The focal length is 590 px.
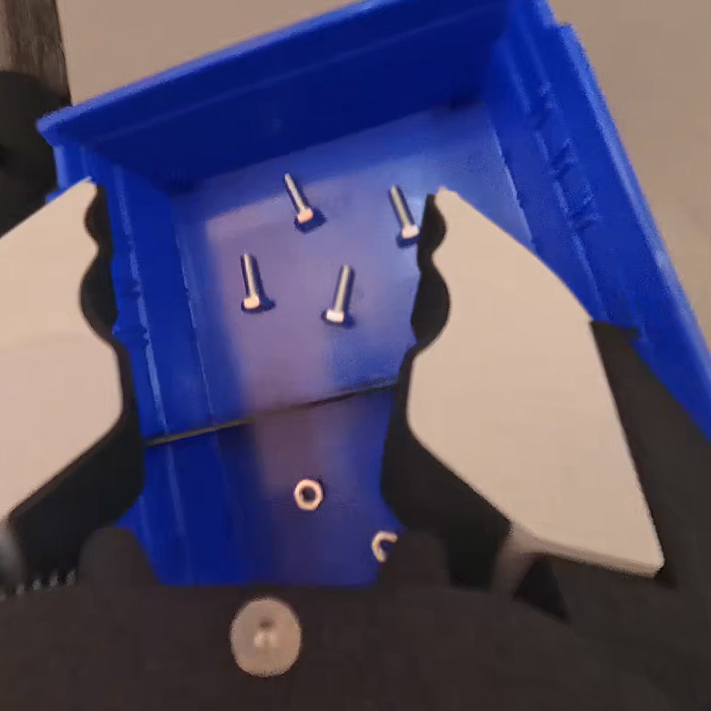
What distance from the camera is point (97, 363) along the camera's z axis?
0.253 feet

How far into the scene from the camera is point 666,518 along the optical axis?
0.07 metres

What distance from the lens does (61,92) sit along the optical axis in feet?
3.66

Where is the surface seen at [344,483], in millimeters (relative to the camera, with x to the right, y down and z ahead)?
(-9, 58, 313)

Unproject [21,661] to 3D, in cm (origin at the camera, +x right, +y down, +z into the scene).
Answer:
(-2.8, 2.4, 5.0)

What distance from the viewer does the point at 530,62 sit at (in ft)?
0.76

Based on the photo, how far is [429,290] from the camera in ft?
0.34

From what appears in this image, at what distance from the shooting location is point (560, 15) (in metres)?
0.30

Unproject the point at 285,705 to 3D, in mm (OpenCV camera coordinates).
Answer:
(-6, 26, 52)

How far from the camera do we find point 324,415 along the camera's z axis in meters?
0.31

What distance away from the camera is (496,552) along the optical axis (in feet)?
0.24

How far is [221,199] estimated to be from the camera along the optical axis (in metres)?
0.32
